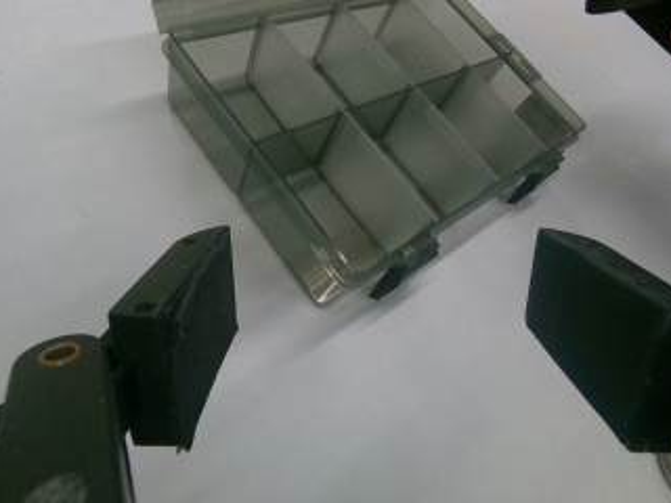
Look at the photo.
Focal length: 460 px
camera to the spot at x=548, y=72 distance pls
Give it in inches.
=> 14.4 in
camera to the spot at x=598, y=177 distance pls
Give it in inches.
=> 12.6 in
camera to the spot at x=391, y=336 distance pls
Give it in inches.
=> 8.0 in
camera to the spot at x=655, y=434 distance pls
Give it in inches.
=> 2.9 in
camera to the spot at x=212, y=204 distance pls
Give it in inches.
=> 8.0 in
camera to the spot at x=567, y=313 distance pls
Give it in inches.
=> 3.5 in
